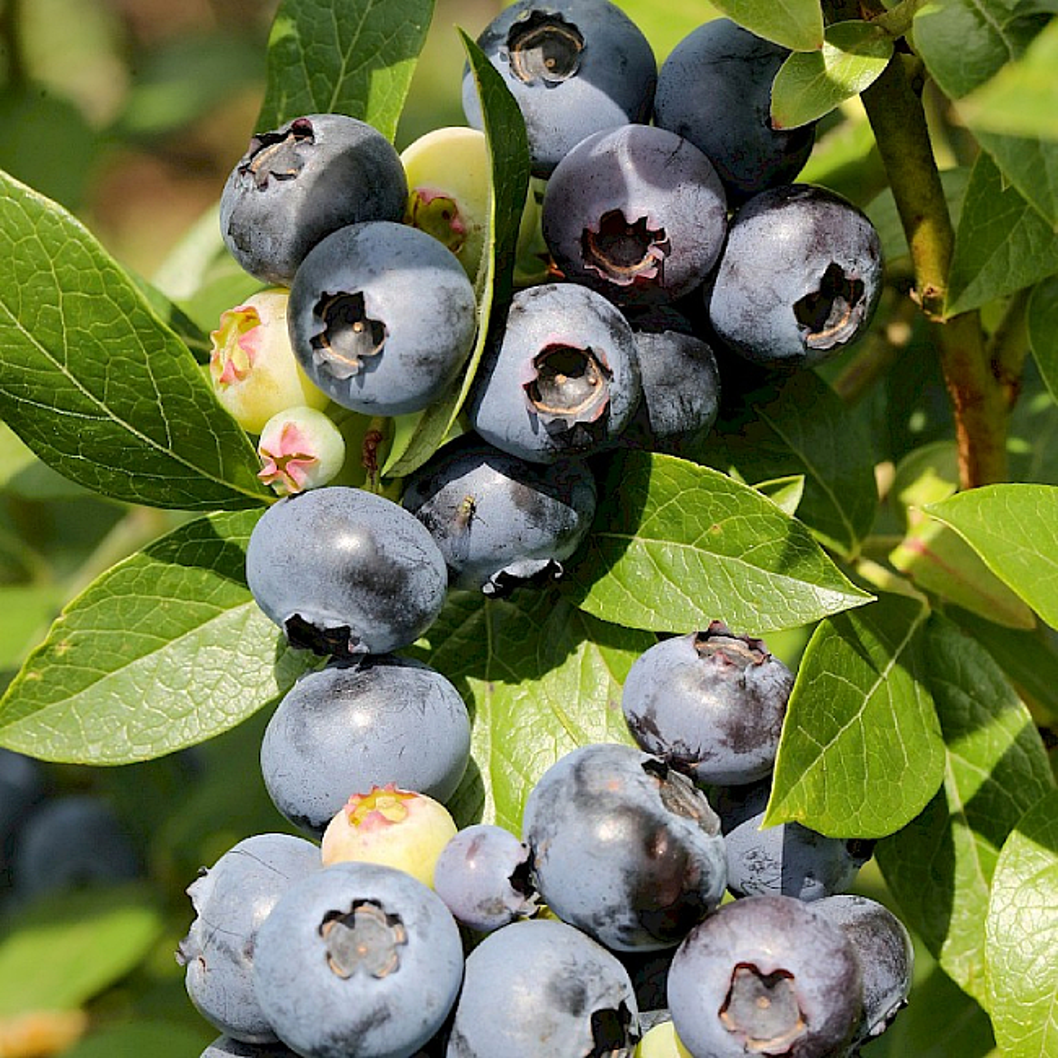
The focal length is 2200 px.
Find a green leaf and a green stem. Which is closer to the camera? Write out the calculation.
Green leaf: pixel (494, 254), depth: about 16.6 cm
Green stem: pixel (931, 274), depth: about 18.8 cm
Comparison: 16.6 < 18.8
Closer: green leaf
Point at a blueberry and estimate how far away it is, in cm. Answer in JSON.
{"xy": [363, 736], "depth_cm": 16.6}
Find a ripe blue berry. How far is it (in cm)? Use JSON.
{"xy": [624, 847], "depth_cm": 15.8}
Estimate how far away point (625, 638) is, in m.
0.187
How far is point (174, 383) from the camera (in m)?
0.176
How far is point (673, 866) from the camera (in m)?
0.158
